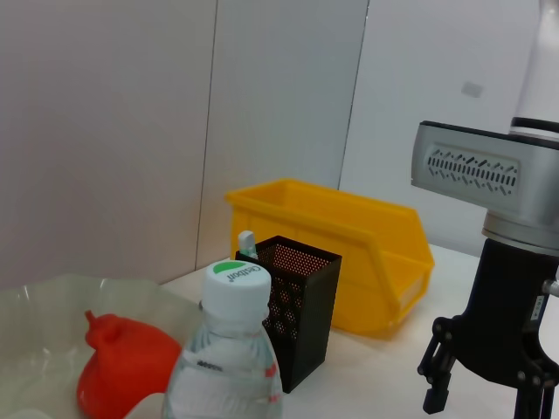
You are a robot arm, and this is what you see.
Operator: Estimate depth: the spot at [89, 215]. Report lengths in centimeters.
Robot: 52.3
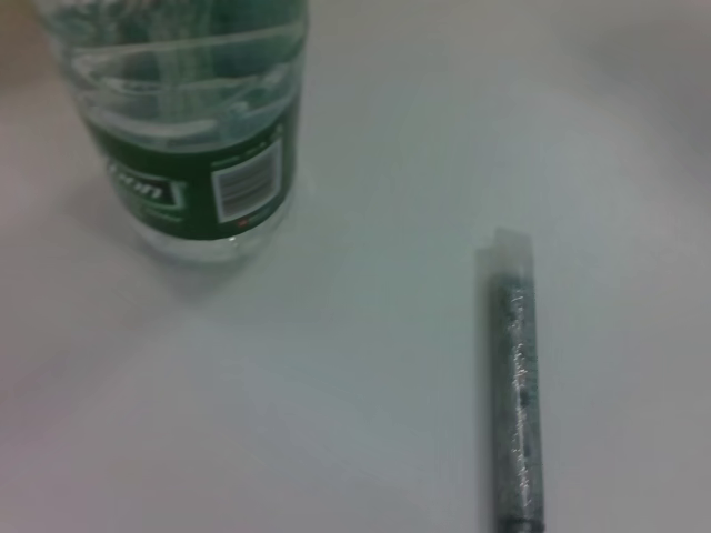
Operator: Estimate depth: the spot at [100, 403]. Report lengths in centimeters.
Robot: 22.0
